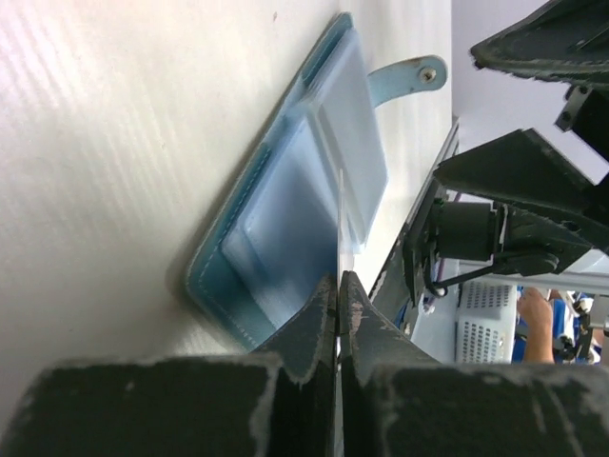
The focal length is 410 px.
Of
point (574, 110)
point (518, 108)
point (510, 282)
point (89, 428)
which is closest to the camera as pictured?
point (89, 428)

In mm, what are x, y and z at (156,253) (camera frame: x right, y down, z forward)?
(-38, 7, 110)

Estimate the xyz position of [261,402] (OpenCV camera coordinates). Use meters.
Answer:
(-0.003, 0.013, 0.032)

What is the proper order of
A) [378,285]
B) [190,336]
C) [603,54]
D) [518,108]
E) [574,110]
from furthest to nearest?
[518,108] → [378,285] → [574,110] → [603,54] → [190,336]

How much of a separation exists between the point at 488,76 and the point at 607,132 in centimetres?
45.7

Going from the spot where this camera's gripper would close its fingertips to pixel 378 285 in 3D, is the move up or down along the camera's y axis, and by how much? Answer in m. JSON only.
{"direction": "down", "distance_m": 0.022}

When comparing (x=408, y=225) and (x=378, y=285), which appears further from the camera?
(x=408, y=225)

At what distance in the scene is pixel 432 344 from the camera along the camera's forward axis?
0.53m

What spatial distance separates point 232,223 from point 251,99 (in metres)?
0.05

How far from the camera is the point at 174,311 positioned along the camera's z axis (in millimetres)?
117

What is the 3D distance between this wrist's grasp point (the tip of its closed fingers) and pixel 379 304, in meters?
0.16

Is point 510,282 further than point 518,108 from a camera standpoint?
Yes

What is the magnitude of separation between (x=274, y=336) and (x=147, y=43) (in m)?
0.08

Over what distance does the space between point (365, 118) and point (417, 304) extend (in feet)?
0.78

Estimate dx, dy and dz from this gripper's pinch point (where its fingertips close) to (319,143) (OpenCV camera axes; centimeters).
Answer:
(-0.7, -5.3, 1.6)

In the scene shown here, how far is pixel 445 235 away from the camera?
410 millimetres

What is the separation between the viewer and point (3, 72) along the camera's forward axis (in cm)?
7.7

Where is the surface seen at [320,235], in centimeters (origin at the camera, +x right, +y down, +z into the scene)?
(0.7, 0.3, 17.4)

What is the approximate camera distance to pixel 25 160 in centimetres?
8.1

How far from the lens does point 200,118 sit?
12.0 cm

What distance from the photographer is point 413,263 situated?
35.7cm

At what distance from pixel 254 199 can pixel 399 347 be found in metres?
0.07

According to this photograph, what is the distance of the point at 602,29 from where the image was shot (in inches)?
5.83

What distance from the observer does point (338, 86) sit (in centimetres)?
17.7

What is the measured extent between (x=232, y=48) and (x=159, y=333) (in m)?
0.09

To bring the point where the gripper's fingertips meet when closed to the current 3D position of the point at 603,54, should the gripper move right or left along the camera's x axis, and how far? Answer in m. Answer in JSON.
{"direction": "right", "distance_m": 0.102}

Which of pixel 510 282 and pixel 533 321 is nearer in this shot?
pixel 510 282
